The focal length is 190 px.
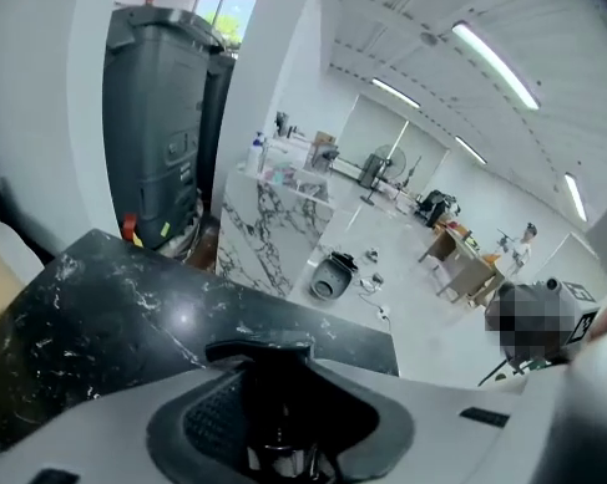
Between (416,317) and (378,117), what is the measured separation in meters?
5.327

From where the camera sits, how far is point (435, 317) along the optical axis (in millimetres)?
1878

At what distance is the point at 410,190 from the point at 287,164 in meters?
5.919

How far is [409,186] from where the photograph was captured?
18.499 ft

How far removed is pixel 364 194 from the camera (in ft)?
15.264

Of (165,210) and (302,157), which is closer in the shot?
(165,210)

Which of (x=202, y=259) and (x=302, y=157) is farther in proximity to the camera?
(x=302, y=157)

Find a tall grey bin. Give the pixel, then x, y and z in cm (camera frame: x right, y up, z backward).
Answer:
(163, 126), at (-47.9, 44.2, -52.9)

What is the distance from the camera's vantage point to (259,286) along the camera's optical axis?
102.3 centimetres

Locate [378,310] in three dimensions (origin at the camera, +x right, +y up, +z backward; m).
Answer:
(0.693, -0.602, -1.602)

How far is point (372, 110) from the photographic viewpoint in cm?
473.7

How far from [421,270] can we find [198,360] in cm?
313.9

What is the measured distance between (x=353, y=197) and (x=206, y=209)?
3443mm

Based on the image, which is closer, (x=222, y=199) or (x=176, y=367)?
(x=176, y=367)

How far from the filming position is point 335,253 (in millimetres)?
1739

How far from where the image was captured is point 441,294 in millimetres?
2366

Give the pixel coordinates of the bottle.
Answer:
(284,432)

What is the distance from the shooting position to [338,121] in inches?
191.29

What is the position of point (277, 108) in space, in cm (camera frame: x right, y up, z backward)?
(-13.3, 80.5, -102.9)
